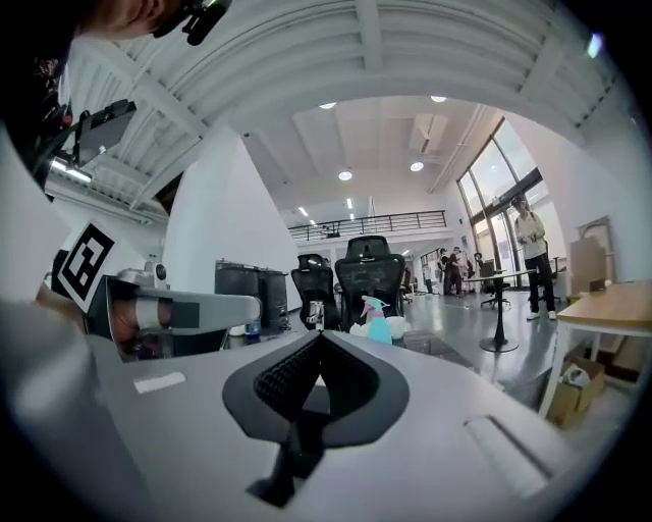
Question: what depth is the spot at pixel (x=317, y=169) at
Answer in a sentence.
Answer: The estimated depth of the spot at pixel (x=317, y=169) from the camera is 5.90 metres.

Question: How much distance separates the camera from the bottle at pixel (x=377, y=318)? Answer in a sentence.
Answer: The camera sees the bottle at pixel (x=377, y=318) at a depth of 0.47 metres.

Question: If I drew a straight line from the spot at pixel (x=397, y=270) to the bottle at pixel (x=377, y=318), how long would it be? Answer in a sentence.
Answer: The estimated distance from the bottle at pixel (x=377, y=318) to the spot at pixel (x=397, y=270) is 0.68 metres.

Question: Which of the spot at pixel (x=212, y=276) and the spot at pixel (x=420, y=151) is the camera farther from? Answer in a sentence.
Answer: Between the spot at pixel (x=420, y=151) and the spot at pixel (x=212, y=276), the one that lies farther from the camera is the spot at pixel (x=420, y=151).

Question: What distance is the spot at pixel (x=358, y=190) from the camera at? Answer in a sentence.
Answer: Looking through the camera, the spot at pixel (x=358, y=190) is about 6.22 metres away.

